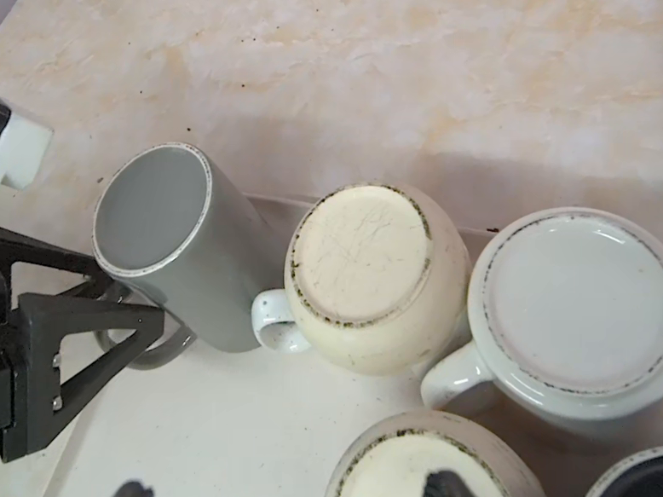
**Question:** If the gripper is at the image centre, which way, right or left, must it move in the image to get away from the grey cylindrical mug seen at (187, 241)?
**Answer:** right

**Question:** In a horizontally flipped copy of this photo, is the grey cylindrical mug seen at (187, 241) to the right or left of the cream ceramic mug seen at (369, 298)?
**Answer:** right

